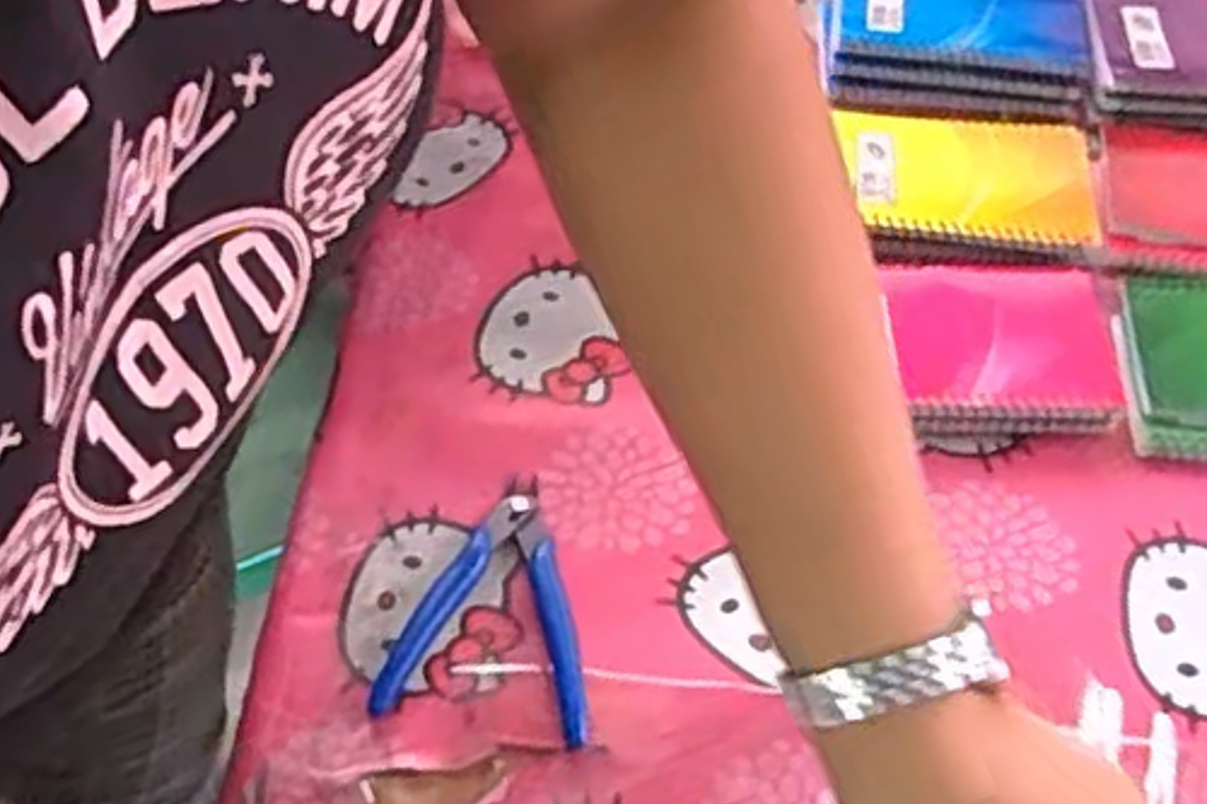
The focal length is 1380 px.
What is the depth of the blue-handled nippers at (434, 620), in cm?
56.4
